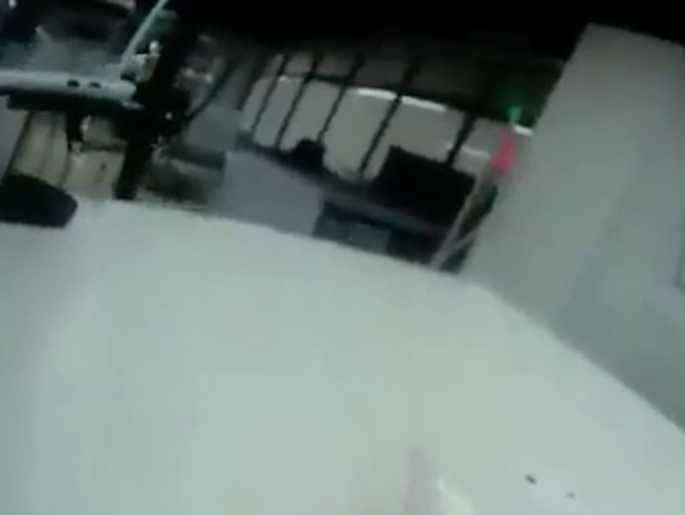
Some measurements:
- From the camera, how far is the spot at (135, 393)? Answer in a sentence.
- Relative to the camera, the spot at (135, 393) sits at a depth of 0.18 meters.
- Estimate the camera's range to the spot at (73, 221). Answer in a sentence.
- The camera's distance to the spot at (73, 221) comes out to 0.36 meters.
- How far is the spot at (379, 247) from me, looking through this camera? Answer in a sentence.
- The scene depth at the spot at (379, 247) is 2.35 meters.
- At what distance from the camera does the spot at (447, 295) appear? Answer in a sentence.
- The scene depth at the spot at (447, 295) is 0.69 meters.
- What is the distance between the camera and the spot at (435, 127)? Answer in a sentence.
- The spot at (435, 127) sits 3.84 meters from the camera.
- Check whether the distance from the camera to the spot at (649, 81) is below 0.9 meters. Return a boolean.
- false
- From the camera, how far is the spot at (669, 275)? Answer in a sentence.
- Seen from the camera, the spot at (669, 275) lies at a depth of 1.92 meters.
